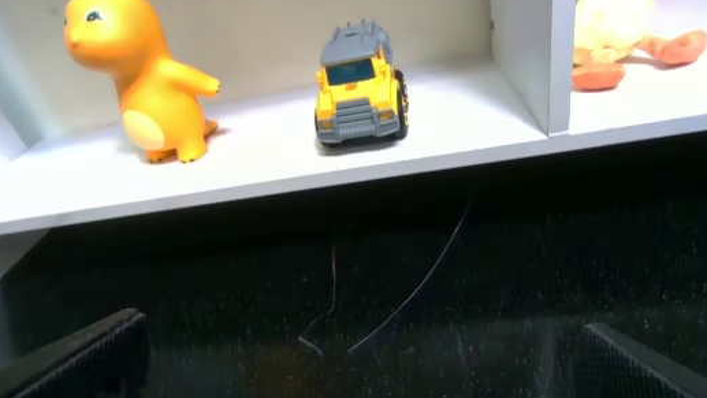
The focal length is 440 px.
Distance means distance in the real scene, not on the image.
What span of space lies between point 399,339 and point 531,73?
0.20m

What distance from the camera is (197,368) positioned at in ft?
0.97

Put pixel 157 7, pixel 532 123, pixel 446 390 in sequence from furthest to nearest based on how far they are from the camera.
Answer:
pixel 157 7, pixel 532 123, pixel 446 390

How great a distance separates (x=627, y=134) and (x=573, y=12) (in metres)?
0.09

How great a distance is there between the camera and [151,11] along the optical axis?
1.064ft

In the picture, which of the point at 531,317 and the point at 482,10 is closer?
the point at 531,317

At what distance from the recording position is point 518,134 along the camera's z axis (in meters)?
0.29

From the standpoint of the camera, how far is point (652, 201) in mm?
348

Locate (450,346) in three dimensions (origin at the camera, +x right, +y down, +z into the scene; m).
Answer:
(0.060, 0.091, 0.273)

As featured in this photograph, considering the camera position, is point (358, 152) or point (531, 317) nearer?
point (531, 317)

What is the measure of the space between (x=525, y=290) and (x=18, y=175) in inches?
18.94

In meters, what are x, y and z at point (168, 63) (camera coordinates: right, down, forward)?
(-0.142, -0.104, 0.337)

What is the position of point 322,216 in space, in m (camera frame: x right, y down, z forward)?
(-0.030, 0.017, 0.425)

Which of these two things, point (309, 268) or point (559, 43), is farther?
point (309, 268)

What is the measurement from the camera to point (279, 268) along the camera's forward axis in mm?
370

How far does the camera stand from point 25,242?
48.3 centimetres

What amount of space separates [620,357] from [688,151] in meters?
0.40

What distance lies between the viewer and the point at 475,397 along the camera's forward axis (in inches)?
9.52

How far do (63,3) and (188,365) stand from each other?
389 mm

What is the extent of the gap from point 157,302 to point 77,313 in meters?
0.08

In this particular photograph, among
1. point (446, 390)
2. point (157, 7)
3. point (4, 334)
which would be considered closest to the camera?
point (446, 390)

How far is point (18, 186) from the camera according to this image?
0.41 m

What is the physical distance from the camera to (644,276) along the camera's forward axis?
0.29 metres
